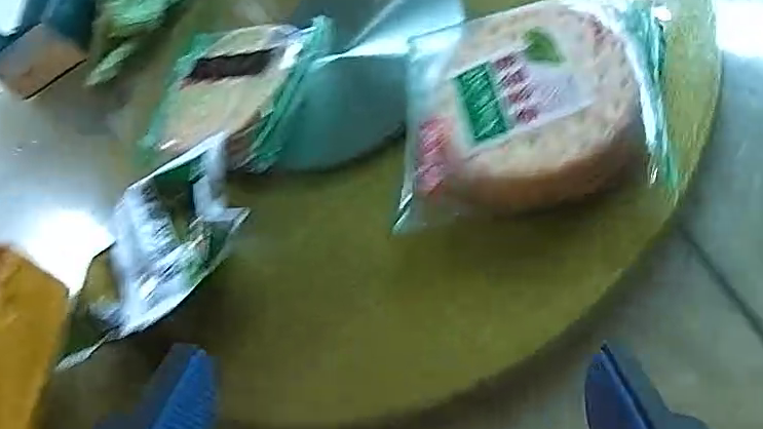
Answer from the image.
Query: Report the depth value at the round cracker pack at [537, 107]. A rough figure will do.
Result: 0.20m.
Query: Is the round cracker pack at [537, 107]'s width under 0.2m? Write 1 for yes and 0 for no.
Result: 1
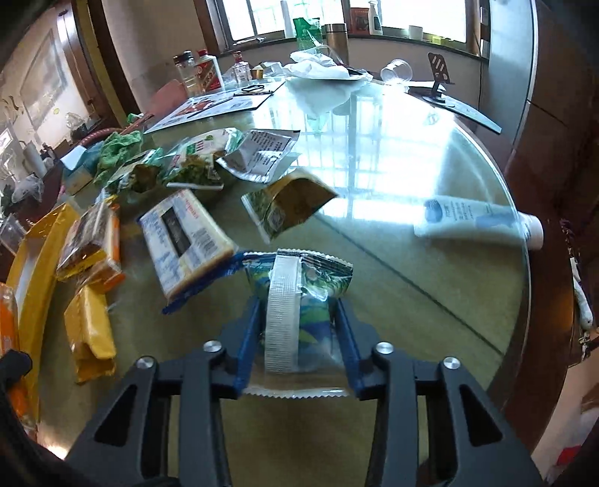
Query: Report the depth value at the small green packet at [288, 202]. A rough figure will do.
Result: 0.16m.
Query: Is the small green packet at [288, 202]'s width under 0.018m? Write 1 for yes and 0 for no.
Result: 0
